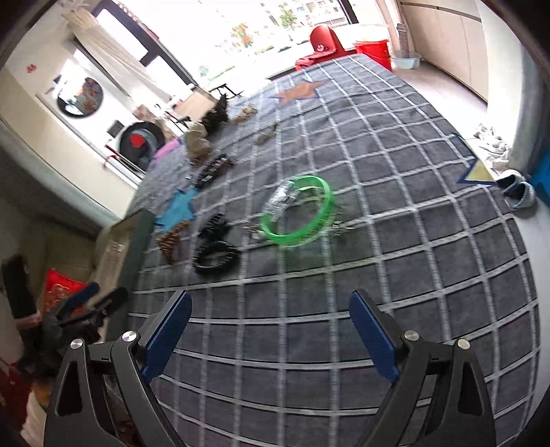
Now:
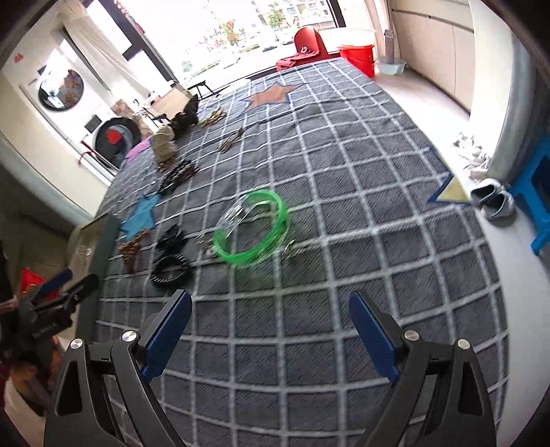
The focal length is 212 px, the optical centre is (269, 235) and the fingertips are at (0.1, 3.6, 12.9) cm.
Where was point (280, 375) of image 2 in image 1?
[332, 351]
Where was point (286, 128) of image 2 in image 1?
[320, 121]
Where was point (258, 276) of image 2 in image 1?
[307, 256]
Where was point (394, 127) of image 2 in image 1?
[420, 116]
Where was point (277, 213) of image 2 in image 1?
[323, 196]
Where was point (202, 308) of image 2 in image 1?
[250, 291]
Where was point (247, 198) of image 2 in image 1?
[292, 184]
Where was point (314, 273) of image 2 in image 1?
[361, 249]
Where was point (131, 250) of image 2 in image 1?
[170, 240]
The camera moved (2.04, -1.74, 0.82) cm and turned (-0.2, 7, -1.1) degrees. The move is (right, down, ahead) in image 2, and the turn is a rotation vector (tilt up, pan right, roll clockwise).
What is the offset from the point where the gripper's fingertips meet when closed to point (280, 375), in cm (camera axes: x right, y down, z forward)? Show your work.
Same point in image 1: (332, 351)
Lens distortion: too large to triangulate
Estimated depth ~ 13.2 cm
Right of the camera ~ 0.8 cm
Down from the camera ~ 10.4 cm
From the fingertips = (right, down, depth) - fingertips = (0.8, 10.4, 13.2) - (0.1, 3.6, 12.9) = (0.7, 6.8, 0.3) cm
Is that point where the fingertips would close? no
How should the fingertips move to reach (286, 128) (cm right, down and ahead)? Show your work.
Same point in image 1: (320, 121)
Lens distortion: too large to triangulate
Estimated depth ~ 27.2 cm
Right of the camera ~ 2.5 cm
Down from the camera ~ -15.0 cm
From the fingertips = (right, down, depth) - fingertips = (2.5, -15.0, 27.2) - (0.1, 3.6, 12.9) = (2.4, -18.6, 14.3) cm
Is that point where the fingertips would close? no
